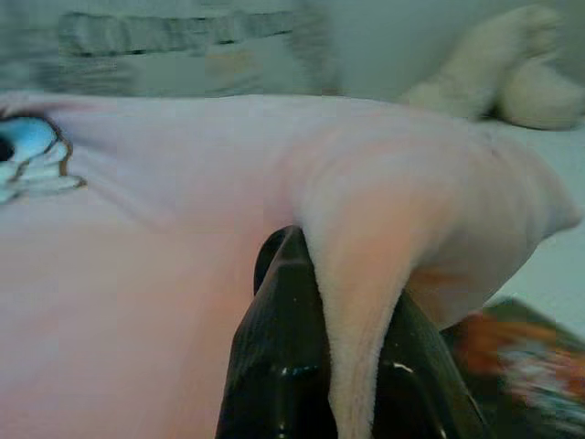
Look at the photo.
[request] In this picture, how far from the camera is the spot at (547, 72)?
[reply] 38.0 inches.
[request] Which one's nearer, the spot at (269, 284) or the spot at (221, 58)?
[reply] The spot at (269, 284).
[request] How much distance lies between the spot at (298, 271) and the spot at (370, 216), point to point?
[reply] 0.6 inches.
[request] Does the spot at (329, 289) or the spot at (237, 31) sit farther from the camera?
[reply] The spot at (237, 31).
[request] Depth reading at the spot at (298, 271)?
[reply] 2.6 inches.
